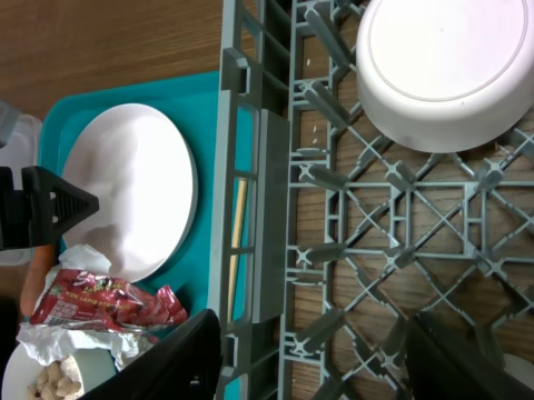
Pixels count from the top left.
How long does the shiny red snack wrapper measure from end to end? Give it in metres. 0.127
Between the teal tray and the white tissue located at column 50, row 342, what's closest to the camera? white tissue
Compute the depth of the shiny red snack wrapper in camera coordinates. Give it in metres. 0.338
